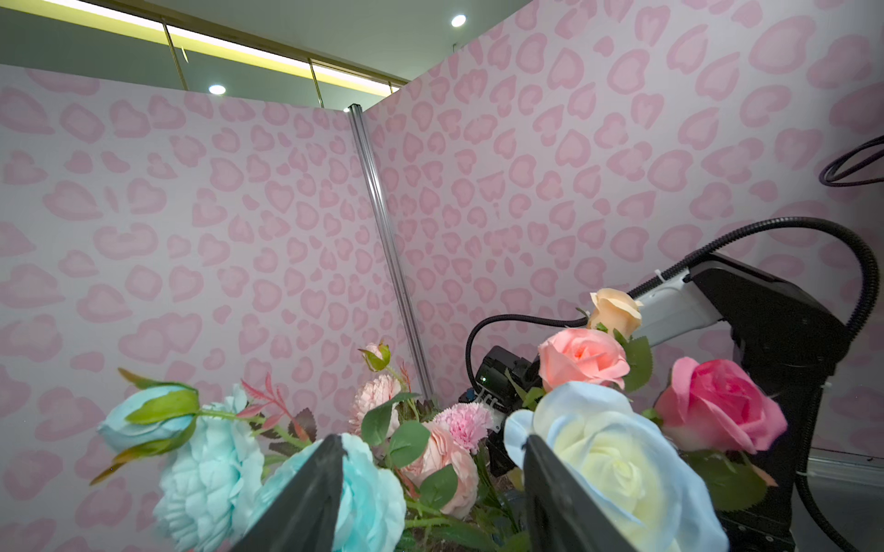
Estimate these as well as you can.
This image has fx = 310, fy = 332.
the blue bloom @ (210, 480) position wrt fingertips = 103 millimeters left, 57 millimeters down, 26 millimeters forward
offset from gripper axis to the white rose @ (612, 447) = 87 millimeters right, 48 millimeters down
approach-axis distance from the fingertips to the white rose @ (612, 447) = 35 millimeters
